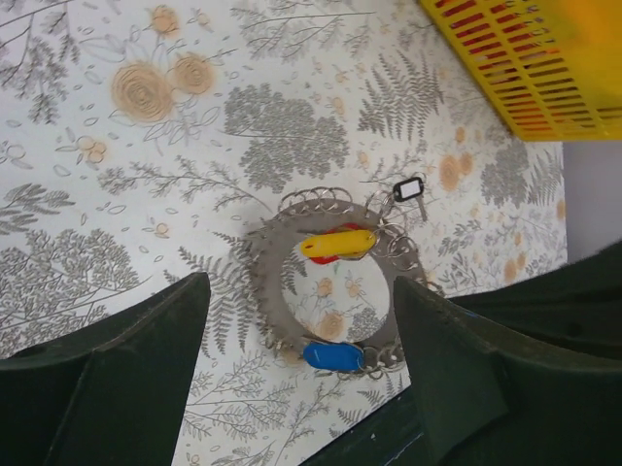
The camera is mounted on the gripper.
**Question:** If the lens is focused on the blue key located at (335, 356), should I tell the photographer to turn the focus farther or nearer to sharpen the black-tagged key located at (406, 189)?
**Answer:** farther

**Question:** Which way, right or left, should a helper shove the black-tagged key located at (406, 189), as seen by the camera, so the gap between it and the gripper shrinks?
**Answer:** left

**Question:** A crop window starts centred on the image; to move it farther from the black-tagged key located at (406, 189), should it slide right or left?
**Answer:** left

